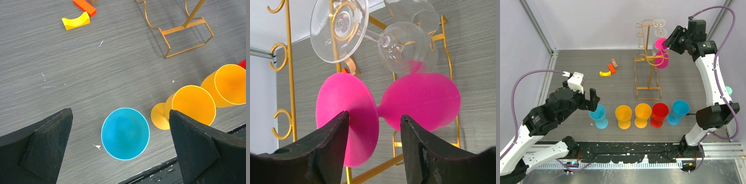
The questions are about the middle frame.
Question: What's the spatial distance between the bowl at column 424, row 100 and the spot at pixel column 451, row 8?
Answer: Roughly 33.5 centimetres

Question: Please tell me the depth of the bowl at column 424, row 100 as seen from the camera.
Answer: Roughly 20.3 centimetres

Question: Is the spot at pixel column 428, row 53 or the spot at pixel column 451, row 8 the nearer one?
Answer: The spot at pixel column 428, row 53

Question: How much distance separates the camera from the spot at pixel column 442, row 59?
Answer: Roughly 44.2 centimetres

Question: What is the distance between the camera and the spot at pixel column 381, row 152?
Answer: Roughly 52.3 centimetres

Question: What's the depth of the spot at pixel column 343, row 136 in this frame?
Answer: Roughly 12.6 centimetres

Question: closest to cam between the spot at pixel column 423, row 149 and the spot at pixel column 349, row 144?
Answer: The spot at pixel column 423, row 149

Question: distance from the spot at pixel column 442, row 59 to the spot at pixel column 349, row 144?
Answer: Roughly 36.8 centimetres

